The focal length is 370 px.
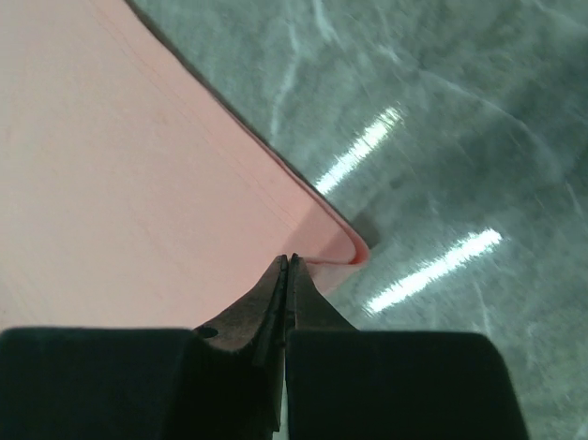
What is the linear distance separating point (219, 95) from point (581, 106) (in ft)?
0.52

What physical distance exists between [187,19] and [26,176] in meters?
0.27

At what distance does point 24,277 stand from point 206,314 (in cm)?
32.8

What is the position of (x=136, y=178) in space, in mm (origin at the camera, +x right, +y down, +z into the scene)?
(-113, -30, 265)

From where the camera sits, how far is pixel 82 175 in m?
0.30

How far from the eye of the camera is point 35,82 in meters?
0.29

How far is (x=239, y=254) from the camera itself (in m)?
0.24

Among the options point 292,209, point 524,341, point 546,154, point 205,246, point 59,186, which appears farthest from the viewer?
point 59,186

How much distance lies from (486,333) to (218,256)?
16.5cm

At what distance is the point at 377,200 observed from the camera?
173 mm

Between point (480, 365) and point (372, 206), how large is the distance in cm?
14.7

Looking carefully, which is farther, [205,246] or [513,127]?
[205,246]

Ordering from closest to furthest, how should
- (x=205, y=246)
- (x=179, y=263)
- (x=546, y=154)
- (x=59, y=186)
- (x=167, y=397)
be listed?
(x=167, y=397), (x=546, y=154), (x=205, y=246), (x=179, y=263), (x=59, y=186)

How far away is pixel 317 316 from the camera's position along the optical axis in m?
0.09

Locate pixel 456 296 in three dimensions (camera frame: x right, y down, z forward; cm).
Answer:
(7.6, 3.6, 17.0)

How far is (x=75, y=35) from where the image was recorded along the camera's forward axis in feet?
0.79

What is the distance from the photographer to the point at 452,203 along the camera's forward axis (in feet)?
0.51

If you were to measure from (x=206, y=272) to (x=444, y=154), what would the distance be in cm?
18.1

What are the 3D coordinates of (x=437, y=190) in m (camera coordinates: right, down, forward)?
(0.061, -0.013, 0.156)

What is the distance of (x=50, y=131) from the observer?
0.991 feet

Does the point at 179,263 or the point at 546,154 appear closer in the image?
the point at 546,154

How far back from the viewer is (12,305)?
0.54 metres

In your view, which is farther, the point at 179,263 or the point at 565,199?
the point at 179,263
